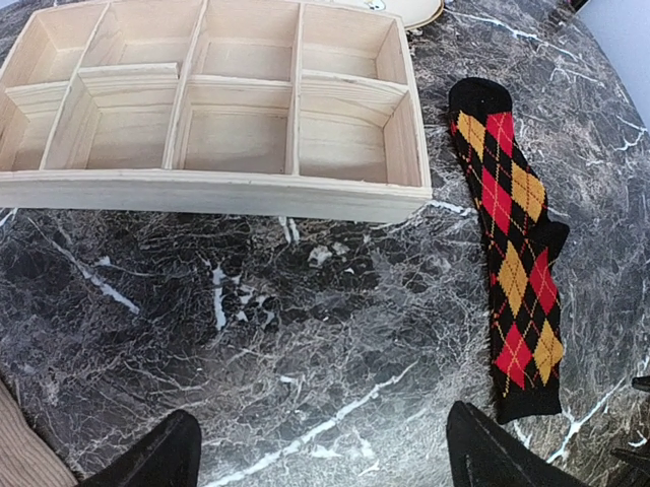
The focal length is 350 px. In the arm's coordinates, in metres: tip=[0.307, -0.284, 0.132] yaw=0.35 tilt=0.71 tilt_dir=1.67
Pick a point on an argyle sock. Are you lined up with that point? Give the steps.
Argyle sock: pixel (524, 240)
Going straight down, the gripper lands at: (283, 380)
Error right in the image ≈ 0.195 m
Error up in the image ≈ 0.094 m
Image right, in the arm's axes = (cos(yaw), sin(yaw)) = (cos(0.35), sin(0.35)) = (0.939, 0.343)
Image up, in the arm's axes = (-sin(yaw), cos(yaw)) = (-0.343, 0.939)
Move = error right * image right + error up * image up = 0.195 * (0.939, 0.343) + 0.094 * (-0.343, 0.939) = (0.151, 0.155) m
New position = tip + move = (0.307, -0.284) + (0.151, 0.155) = (0.458, -0.129) m
Length of the move = sqrt(0.151^2 + 0.155^2) = 0.216 m
Lined up (within 0.02 m)? 0.216 >= 0.02, so no
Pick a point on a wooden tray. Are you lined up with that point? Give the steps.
Wooden tray: pixel (247, 107)
Going straight down, the gripper lands at: (283, 380)
Error right in the image ≈ -0.029 m
Error up in the image ≈ 0.182 m
Image right, in the arm's axes = (cos(yaw), sin(yaw)) = (cos(0.35), sin(0.35)) = (0.939, 0.343)
Image up, in the arm's axes = (-sin(yaw), cos(yaw)) = (-0.343, 0.939)
Move = error right * image right + error up * image up = -0.029 * (0.939, 0.343) + 0.182 * (-0.343, 0.939) = (-0.090, 0.161) m
New position = tip + move = (0.307, -0.284) + (-0.090, 0.161) = (0.217, -0.123) m
Length of the move = sqrt((-0.090)^2 + 0.161^2) = 0.184 m
Lined up (within 0.02 m)? 0.184 >= 0.02, so no
